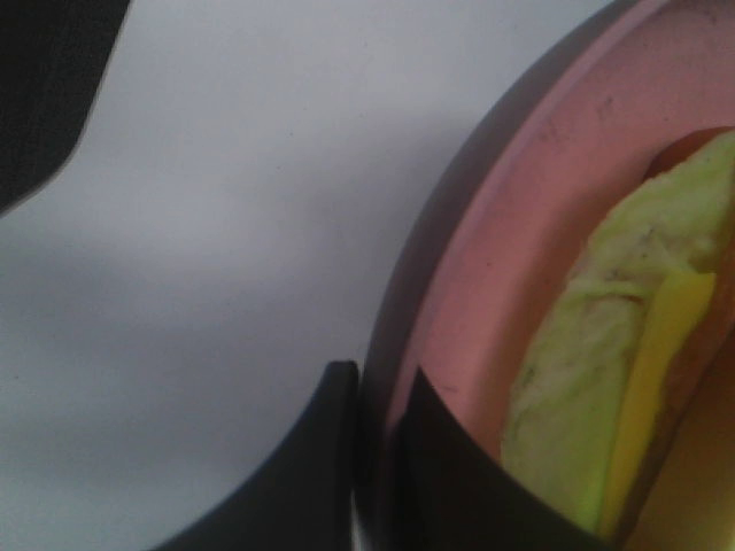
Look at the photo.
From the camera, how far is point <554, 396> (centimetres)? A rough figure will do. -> 12 centimetres.
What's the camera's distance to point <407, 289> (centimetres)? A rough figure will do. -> Roughly 10 centimetres.
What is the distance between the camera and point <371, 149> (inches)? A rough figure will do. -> That's 10 inches.
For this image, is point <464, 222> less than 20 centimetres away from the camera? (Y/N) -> Y.
